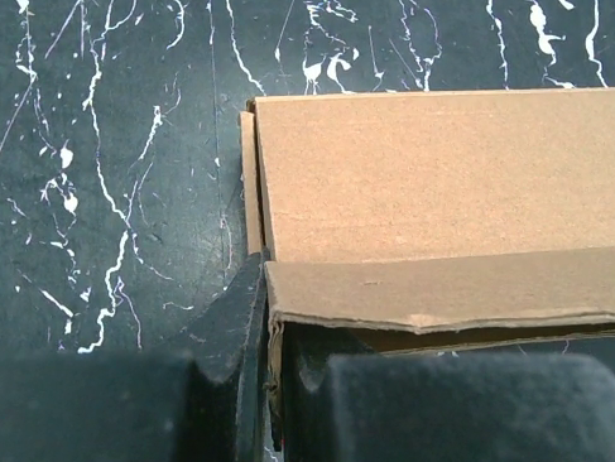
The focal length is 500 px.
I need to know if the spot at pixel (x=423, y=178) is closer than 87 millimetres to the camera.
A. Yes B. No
B
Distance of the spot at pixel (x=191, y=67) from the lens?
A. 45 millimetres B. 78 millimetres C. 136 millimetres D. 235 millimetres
D
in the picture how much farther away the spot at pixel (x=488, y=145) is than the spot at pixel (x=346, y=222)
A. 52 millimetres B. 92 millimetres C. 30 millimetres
C
